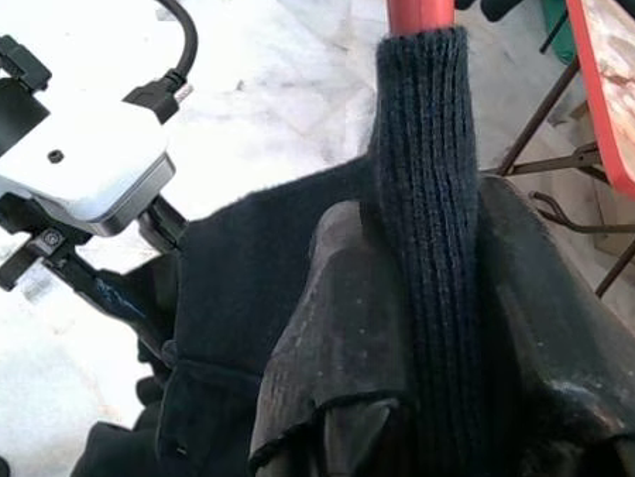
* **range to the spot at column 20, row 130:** 9 inches
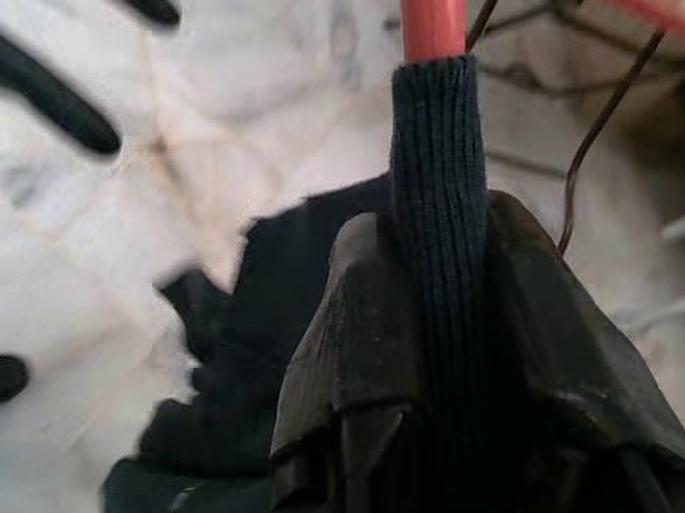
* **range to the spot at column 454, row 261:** 3 inches
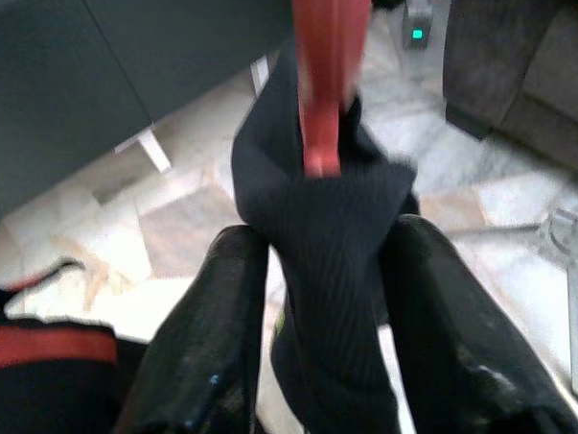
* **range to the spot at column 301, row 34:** 3 inches
